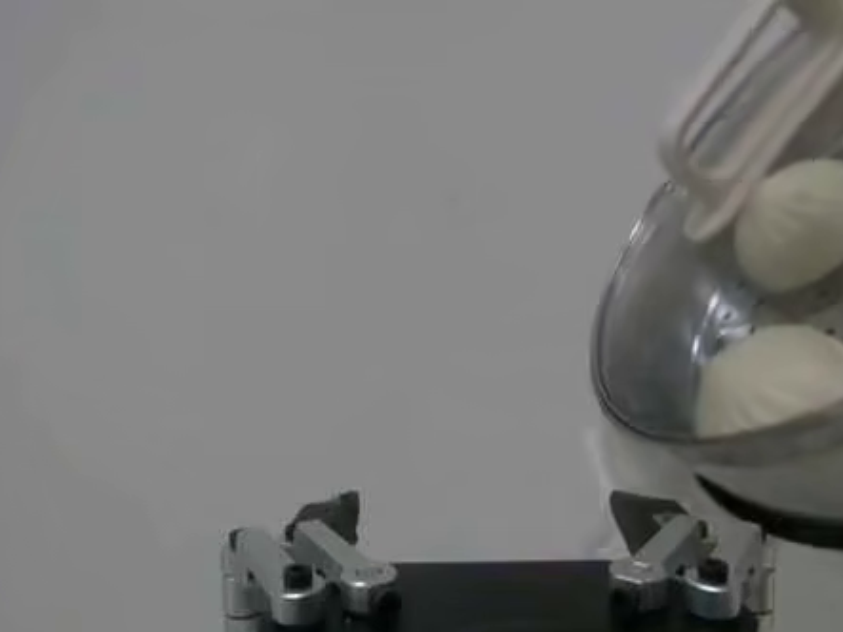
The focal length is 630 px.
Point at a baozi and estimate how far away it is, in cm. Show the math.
Position in the image: (809, 216)
Edge pixels: (763, 182), (842, 262)
Size in pixels = sqrt((842 - 763)^2 + (262 - 182)^2) = 112 px
Actual size ≈ 5.9 cm
Depth = focal length * actual size / size in pixels = 630 * 5.9 / 112 = 33.2 cm
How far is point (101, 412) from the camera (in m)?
0.585
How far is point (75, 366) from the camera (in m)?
0.575
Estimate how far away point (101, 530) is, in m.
0.611
